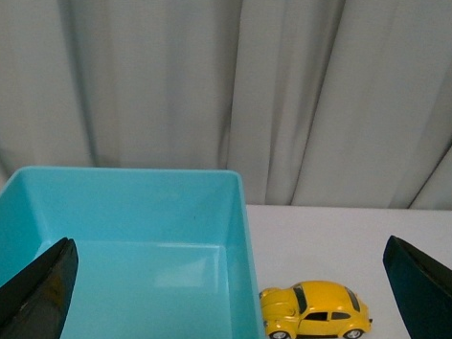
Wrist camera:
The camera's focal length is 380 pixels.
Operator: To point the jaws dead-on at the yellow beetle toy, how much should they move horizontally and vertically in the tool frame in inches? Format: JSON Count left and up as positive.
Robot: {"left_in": -4.0, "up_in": -8.4}
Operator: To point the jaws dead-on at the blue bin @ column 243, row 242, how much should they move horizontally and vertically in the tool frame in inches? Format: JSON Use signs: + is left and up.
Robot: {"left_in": -1.4, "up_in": -6.0}
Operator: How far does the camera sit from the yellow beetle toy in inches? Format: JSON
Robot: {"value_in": 13.2}
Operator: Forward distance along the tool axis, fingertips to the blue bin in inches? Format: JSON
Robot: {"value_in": 6.6}
